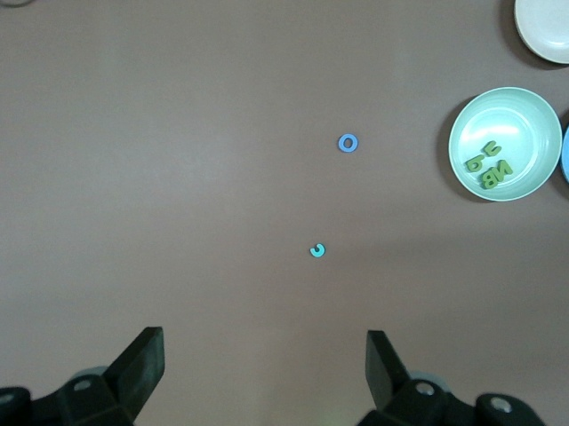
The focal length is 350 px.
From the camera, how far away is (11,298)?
66.6cm

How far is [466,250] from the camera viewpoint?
647 mm

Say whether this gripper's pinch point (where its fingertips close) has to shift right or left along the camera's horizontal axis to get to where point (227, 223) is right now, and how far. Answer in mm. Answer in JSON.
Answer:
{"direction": "left", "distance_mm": 102}

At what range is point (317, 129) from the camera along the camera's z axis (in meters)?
0.62

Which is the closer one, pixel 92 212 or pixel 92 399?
pixel 92 399

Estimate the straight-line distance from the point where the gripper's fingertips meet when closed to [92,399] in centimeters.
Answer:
8.2

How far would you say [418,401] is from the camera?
0.324 feet

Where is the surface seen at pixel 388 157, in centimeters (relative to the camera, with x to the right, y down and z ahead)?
(18.6, -10.9, 62.9)

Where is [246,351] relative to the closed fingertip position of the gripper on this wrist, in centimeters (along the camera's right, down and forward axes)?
(-6.9, 20.3, 50.9)

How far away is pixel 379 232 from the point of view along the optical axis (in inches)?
25.38

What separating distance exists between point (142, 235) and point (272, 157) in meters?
0.29

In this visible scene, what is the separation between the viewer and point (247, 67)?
61.4 centimetres

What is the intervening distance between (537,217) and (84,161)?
852 mm

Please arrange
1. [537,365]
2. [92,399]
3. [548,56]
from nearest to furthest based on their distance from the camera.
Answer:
1. [92,399]
2. [548,56]
3. [537,365]

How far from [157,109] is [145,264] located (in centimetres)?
29.1

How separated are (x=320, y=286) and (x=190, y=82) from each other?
1.458 ft

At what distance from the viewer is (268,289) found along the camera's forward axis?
2.161 ft

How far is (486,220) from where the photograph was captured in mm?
640

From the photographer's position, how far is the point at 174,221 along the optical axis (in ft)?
2.12

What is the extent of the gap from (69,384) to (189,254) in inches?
22.11

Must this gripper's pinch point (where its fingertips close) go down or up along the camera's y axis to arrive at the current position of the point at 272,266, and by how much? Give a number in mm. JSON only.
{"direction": "down", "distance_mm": 32}

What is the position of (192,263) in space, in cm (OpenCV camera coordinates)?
(-18.0, 8.8, 65.5)

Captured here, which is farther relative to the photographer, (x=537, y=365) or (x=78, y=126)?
(x=537, y=365)

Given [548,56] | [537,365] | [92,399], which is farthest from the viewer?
[537,365]

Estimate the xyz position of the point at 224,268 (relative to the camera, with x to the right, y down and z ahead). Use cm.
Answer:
(-11.9, 9.8, 65.5)

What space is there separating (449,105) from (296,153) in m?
0.29
